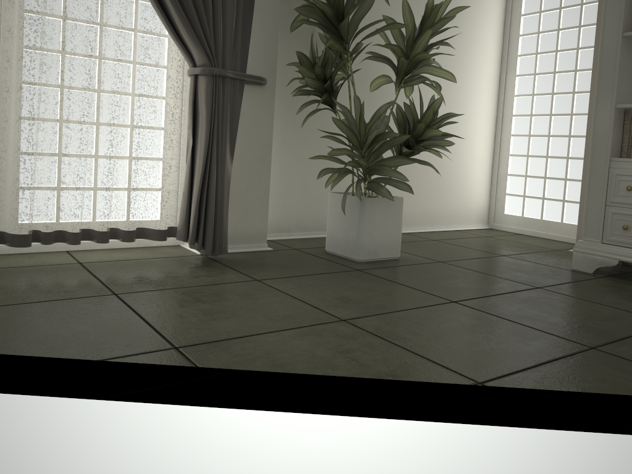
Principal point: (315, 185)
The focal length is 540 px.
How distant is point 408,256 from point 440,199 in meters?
1.34

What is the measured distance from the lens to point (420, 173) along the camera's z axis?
4.29 meters

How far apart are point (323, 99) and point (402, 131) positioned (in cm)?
49

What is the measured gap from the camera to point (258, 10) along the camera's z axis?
3.01 meters

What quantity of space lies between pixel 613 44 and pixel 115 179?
2.75 metres

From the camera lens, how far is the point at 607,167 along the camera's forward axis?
302cm

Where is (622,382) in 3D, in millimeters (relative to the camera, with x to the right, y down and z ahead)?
(851, 549, 1514)

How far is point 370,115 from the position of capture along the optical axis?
3942 millimetres

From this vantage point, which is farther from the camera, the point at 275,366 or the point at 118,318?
the point at 118,318

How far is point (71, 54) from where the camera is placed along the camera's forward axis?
8.05 ft

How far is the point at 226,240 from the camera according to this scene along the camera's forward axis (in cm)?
280

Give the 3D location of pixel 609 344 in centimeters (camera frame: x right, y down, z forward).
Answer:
(99, 54, 184)

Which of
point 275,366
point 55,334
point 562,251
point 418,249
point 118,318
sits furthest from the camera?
point 562,251

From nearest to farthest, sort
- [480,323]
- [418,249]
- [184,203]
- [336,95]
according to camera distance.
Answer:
[480,323] < [184,203] < [336,95] < [418,249]

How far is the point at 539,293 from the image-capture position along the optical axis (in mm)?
2508

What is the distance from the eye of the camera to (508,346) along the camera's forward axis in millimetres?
1755

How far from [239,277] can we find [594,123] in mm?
2160

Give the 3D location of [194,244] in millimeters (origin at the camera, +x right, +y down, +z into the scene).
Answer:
(-567, 274, 2548)

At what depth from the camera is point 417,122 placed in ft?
10.1

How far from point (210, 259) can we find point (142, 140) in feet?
2.26

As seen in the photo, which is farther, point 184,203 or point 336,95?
point 336,95

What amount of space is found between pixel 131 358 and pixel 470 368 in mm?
941

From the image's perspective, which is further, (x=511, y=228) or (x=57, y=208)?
(x=511, y=228)
